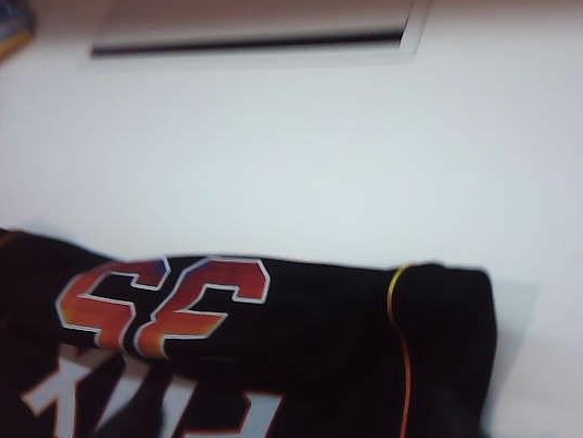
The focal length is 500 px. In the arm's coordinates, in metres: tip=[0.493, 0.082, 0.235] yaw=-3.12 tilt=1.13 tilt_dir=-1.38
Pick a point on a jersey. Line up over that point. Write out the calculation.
Jersey: pixel (225, 365)
Where the gripper would land: below the picture
Error right in the picture ≈ -0.145 m
Error up in the picture ≈ 0.065 m
Picture right, in the arm's axes = (cos(yaw), sin(yaw)) = (cos(-3.12), sin(-3.12)) = (-1.000, -0.022)
Picture up, in the arm's axes = (-sin(yaw), cos(yaw)) = (0.022, -1.000)
Move = error right × picture right + error up × picture up = -0.145 × (-1.000, -0.022) + 0.065 × (0.022, -1.000) = (0.146, -0.062) m
Target = tip + move = (0.493, 0.082) + (0.146, -0.062) = (0.639, 0.020) m
Length of the move = √(0.146² + (-0.062)²) = 0.159 m
Lined up already (within 0.02 m)? 0.159 ≥ 0.02, so no
